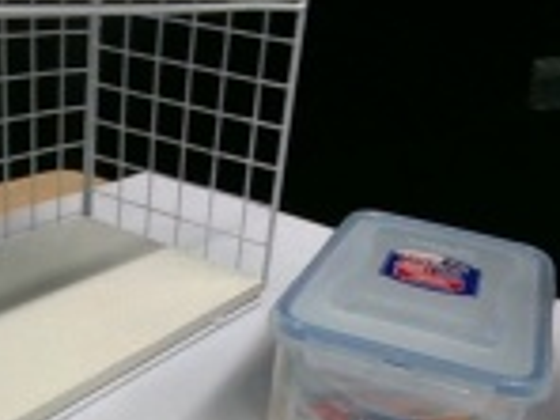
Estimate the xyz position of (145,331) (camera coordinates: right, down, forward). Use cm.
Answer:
(-7.5, 6.7, 44.9)

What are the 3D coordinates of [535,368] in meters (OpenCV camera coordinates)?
(0.109, 0.068, 0.350)

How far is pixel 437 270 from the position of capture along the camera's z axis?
0.439 metres

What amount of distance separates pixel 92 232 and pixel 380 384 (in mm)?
288

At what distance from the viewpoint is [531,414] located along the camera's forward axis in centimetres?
44.8

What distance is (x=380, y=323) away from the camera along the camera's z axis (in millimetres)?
371

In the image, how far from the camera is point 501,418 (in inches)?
13.51

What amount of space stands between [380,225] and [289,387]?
0.154 metres

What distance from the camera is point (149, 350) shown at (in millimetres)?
437

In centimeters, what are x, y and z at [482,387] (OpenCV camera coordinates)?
(8.4, 7.4, 34.0)

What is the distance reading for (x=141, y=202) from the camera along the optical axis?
701 millimetres

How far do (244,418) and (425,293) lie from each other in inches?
4.32

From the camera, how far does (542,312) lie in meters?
0.410

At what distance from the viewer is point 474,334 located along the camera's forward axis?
37.3 centimetres

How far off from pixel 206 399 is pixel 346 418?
8.4cm

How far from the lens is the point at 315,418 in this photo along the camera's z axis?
374mm
